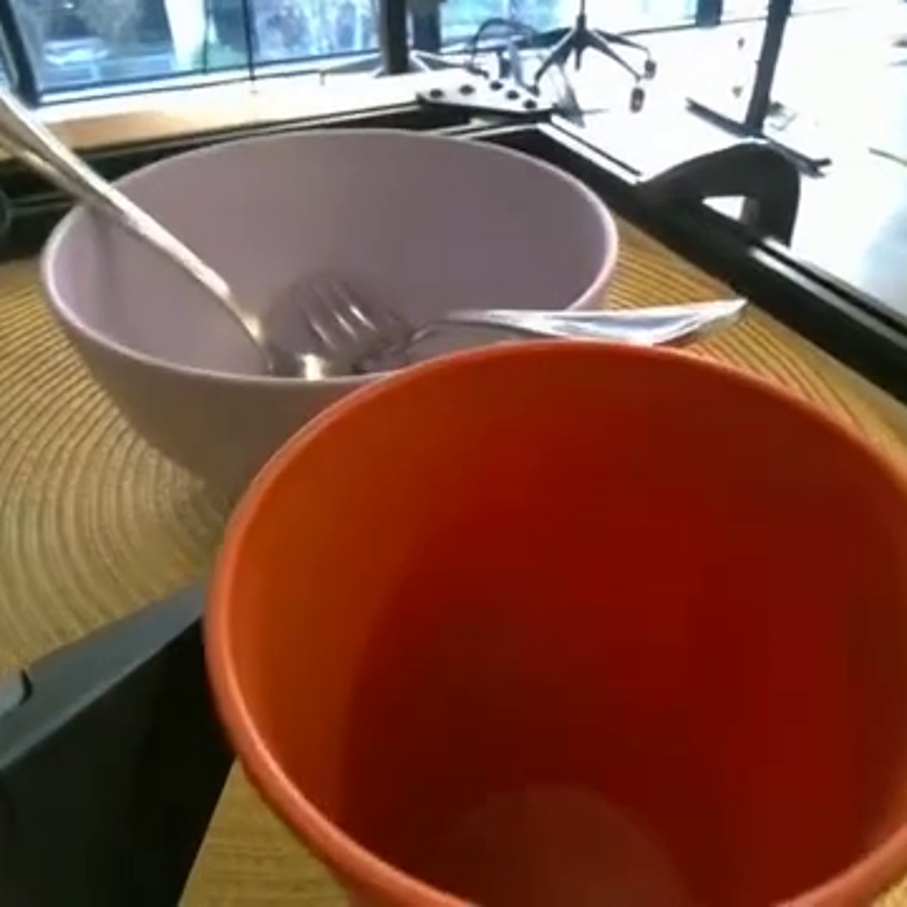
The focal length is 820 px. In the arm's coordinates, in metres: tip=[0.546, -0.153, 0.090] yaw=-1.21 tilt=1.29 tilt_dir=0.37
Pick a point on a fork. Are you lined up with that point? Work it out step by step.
Fork: pixel (525, 321)
Going straight down, the gripper lands at: (565, 833)
Gap right in the picture: about -0.005 m
Gap up in the picture: about 0.088 m
Picture right, in the arm's axes = (cos(yaw), sin(yaw)) = (cos(-1.21), sin(-1.21)) = (0.353, -0.936)
Picture up, in the arm's axes = (-sin(yaw), cos(yaw)) = (0.936, 0.353)
Move = gap right * picture right + gap up * picture up = -0.005 * (0.353, -0.936) + 0.088 * (0.936, 0.353) = (0.081, 0.036) m
New position = tip + move = (0.546, -0.153) + (0.081, 0.036) = (0.627, -0.117) m
Distance to move = sqrt(0.081^2 + 0.036^2) = 0.089 m
Lined up (within 0.02 m)? 0.089 >= 0.02, so no
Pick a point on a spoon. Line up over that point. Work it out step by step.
Spoon: pixel (94, 187)
Going straight down, the gripper lands at: (565, 833)
Gap right in the picture: about -0.123 m
Gap up in the picture: about 0.147 m
Picture right, in the arm's axes = (cos(yaw), sin(yaw)) = (cos(-1.21), sin(-1.21)) = (0.353, -0.936)
Picture up, in the arm's axes = (-sin(yaw), cos(yaw)) = (0.936, 0.353)
Move = gap right * picture right + gap up * picture up = -0.123 * (0.353, -0.936) + 0.147 * (0.936, 0.353) = (0.094, 0.167) m
New position = tip + move = (0.546, -0.153) + (0.094, 0.167) = (0.640, 0.014) m
Distance to move = sqrt(0.094^2 + 0.167^2) = 0.192 m
Lined up to begin with (within 0.02 m)? 0.192 >= 0.02, so no
